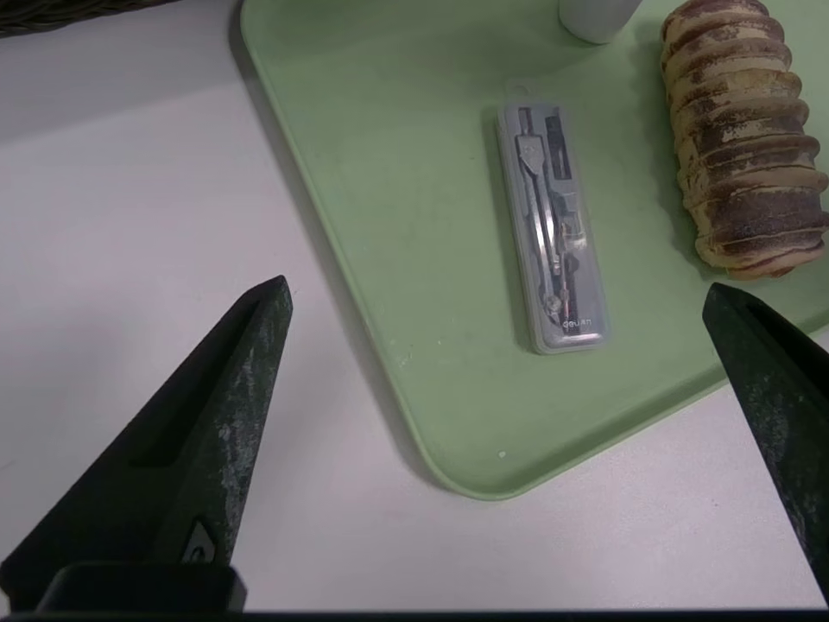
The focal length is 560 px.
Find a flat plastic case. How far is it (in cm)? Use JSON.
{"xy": [552, 225], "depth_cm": 26.0}
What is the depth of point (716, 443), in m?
0.271
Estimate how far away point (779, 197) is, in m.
0.258
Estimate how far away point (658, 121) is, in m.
0.301
